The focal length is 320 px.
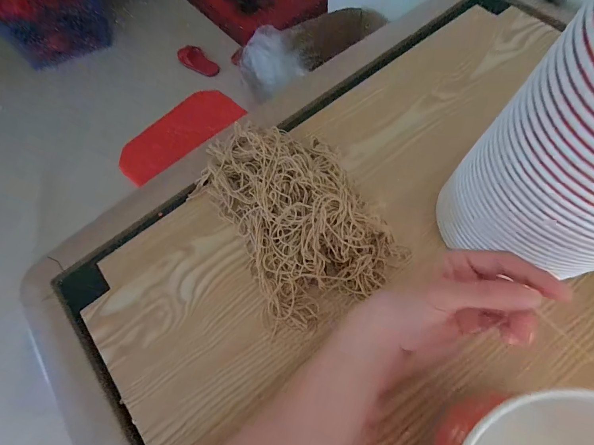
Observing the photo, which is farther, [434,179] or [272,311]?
[434,179]

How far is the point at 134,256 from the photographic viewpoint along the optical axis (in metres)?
0.391

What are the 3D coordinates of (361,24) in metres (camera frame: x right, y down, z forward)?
(0.180, -0.550, 0.873)

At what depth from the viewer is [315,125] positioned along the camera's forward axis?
43.3cm

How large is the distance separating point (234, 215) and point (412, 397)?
281 millimetres

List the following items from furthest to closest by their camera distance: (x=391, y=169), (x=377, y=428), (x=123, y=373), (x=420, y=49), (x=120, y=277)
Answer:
(x=420, y=49) → (x=391, y=169) → (x=120, y=277) → (x=123, y=373) → (x=377, y=428)

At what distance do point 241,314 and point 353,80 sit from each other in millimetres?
371

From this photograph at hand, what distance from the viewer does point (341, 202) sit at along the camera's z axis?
328 millimetres

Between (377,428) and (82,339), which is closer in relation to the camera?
(377,428)

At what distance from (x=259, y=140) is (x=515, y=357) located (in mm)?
364

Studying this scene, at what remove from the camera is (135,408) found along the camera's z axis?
0.330 metres

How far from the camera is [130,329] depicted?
358 mm

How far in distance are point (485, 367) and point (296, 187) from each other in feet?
0.900

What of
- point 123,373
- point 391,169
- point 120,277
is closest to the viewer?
point 123,373

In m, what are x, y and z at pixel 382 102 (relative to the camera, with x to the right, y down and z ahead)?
(0.127, -0.177, 0.465)

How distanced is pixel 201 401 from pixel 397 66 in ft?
1.717

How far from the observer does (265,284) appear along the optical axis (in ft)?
1.168

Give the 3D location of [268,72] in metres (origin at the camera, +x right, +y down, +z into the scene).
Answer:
(-0.073, -0.383, 0.803)

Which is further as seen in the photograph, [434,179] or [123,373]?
[434,179]

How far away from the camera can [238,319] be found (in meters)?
0.360

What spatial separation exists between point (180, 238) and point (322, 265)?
0.184 m

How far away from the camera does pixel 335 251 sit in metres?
0.342

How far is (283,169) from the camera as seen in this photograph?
1.180ft
